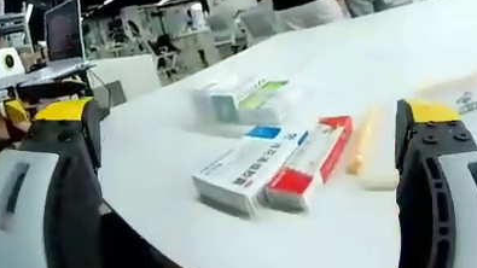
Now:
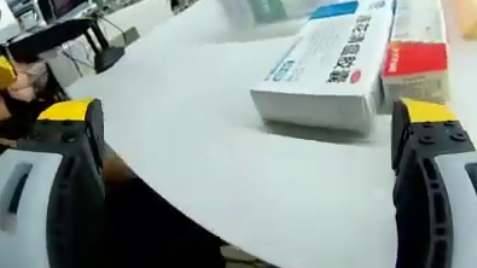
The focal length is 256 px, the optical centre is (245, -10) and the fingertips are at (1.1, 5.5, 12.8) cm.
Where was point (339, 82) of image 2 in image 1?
[238, 185]
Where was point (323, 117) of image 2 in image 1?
[230, 202]
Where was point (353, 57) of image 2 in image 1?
[254, 171]
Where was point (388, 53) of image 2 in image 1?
[276, 174]
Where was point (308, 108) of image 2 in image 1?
[222, 195]
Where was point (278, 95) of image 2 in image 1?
[206, 183]
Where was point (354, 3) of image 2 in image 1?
[278, 129]
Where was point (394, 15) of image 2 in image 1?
[298, 146]
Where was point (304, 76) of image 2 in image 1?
[222, 176]
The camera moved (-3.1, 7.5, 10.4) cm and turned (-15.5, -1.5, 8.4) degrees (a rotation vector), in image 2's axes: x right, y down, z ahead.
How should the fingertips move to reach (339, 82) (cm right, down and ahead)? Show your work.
Match in image 1: (238, 185)
Lens distortion: significant, but it mostly cancels in the depth
Corrected for the turn = (238, 185) rotated by (15.5, 1.5, -8.4) degrees = (265, 91)
Parallax in x = 265 - 339 = -74 px
Pixels from centre = 265 - 245 = 20 px
Depth = (focal length * move right - pixels from centre * move ahead) / parallax = (256 * (-3.1) - 20 * 10.4) / (-74) = (-793.6 - 208) / (-74) = -1001.6 / (-74) = 13.5 cm
Right of the camera ~ 5.5 cm
Down from the camera ~ 5.4 cm
Offset = (right, down, depth) - fingertips = (5.5, 5.4, 13.5) - (1.1, 5.5, 12.8) = (4.4, -0.1, 0.7) cm
Is that point where the fingertips would close? maybe
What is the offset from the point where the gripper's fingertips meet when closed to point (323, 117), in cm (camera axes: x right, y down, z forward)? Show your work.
Match in image 1: (230, 202)
Lens distortion: too large to triangulate
Depth by eye ~ 13.6 cm
Right of the camera ~ 4.7 cm
Down from the camera ~ 7.7 cm
Offset = (right, down, depth) - fingertips = (4.7, 7.7, 13.6) - (1.1, 5.5, 12.8) = (3.6, 2.2, 0.8) cm
Is that point where the fingertips would close? no
